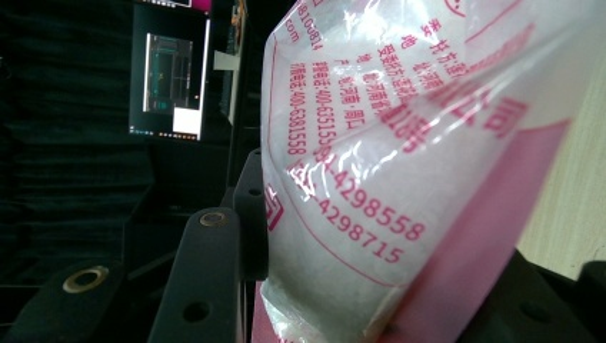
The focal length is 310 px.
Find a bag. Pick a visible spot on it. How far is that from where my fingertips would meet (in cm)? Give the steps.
Where the fingertips would meet: pixel (330, 177), depth ≈ 11.2 cm
Bag: pixel (399, 165), depth ≈ 6.5 cm
Ahead = object depth − fingertip depth = 6.5 − 11.2 = -4.7 cm
Right of the fingertips ≈ 1.0 cm
Down from the fingertips ≈ -0.3 cm
Straight-line distance = √(ahead² + right² + down²) = √((-4.7)² + 1.0² + (-0.3)²) = 4.8 cm
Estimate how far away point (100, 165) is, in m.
2.06
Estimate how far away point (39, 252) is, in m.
2.11
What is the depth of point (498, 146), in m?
0.06
